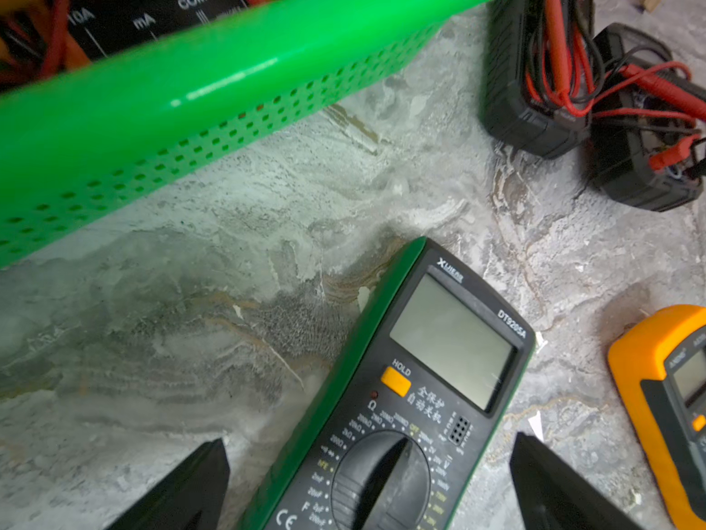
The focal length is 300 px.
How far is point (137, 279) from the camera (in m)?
0.13
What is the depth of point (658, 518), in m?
0.20
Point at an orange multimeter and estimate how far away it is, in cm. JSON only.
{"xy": [670, 359], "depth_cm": 18.0}
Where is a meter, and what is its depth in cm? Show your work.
Location: (369, 476)
Edges: (323, 386), (471, 473)
Span in pixels = sqrt((471 - 323)^2 + (473 - 386)^2) = 172 px
Actual span ≈ 7.9 cm
Depth = focal length * actual span / span in pixels = 300 * 7.9 / 172 = 13.8 cm
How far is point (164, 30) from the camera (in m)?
0.14
